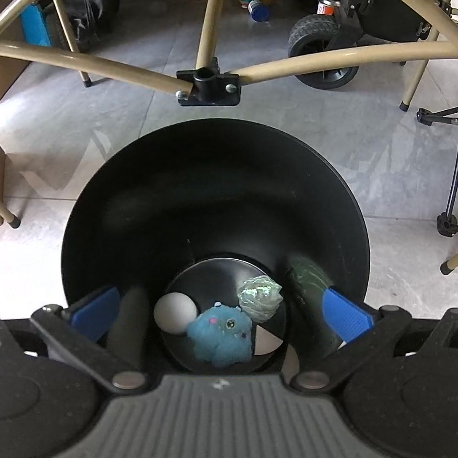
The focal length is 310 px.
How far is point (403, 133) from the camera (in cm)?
61.3
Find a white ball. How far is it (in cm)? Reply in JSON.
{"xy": [175, 311], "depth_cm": 40.9}
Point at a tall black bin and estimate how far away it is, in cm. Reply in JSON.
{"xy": [213, 180], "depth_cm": 30.7}
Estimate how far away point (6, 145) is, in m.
0.634
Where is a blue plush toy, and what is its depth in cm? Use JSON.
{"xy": [222, 336], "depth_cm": 37.3}
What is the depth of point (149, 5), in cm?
97.2
